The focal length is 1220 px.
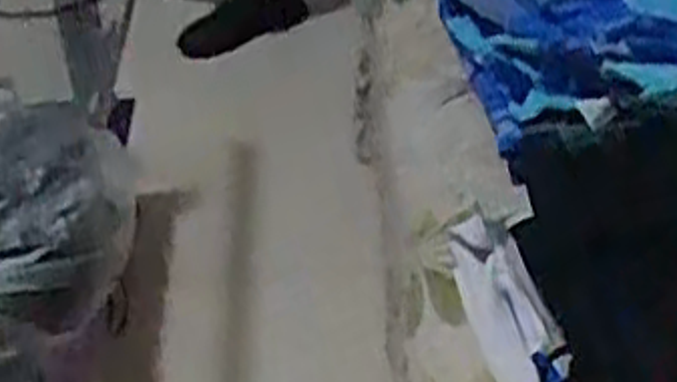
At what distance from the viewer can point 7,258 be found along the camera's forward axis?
1.005 m

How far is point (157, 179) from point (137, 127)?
109mm

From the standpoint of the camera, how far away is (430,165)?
1213 millimetres

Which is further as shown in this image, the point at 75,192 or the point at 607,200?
the point at 75,192

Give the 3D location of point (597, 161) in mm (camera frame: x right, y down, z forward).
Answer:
(219, -25, 1022)

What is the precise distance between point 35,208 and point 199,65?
119.5cm

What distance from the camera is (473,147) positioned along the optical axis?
123.2cm

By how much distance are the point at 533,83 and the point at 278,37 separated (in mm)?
1473

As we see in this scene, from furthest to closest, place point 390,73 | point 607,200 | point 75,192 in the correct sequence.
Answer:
point 390,73 → point 75,192 → point 607,200

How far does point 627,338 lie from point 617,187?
0.127m

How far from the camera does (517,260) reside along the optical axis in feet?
3.058

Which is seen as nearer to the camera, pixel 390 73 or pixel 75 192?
pixel 75 192

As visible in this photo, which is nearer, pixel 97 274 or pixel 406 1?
pixel 97 274

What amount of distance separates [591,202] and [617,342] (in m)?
0.121

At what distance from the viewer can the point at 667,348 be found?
1.031m

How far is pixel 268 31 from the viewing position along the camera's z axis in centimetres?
255.7

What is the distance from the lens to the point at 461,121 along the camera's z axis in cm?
128.8

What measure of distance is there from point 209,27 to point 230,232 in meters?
0.384

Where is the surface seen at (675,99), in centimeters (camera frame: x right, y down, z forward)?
(29.4, -8.0, 104.8)

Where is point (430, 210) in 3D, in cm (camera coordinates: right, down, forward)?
(8.6, 1.8, 113.3)

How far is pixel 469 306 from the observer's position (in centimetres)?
99.6

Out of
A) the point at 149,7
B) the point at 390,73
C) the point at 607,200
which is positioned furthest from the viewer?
the point at 149,7

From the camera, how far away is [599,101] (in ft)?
3.551
